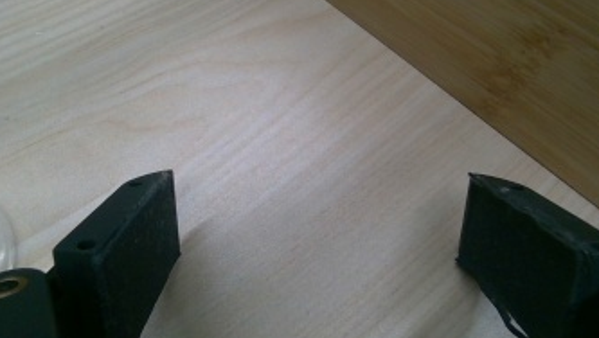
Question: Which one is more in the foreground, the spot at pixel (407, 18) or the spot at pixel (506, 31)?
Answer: spot at pixel (506, 31)

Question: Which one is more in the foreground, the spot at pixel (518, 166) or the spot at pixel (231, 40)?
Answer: spot at pixel (518, 166)

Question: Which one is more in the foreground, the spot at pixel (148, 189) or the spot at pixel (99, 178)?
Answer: spot at pixel (148, 189)

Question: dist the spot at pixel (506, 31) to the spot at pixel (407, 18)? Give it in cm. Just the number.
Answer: 3.3

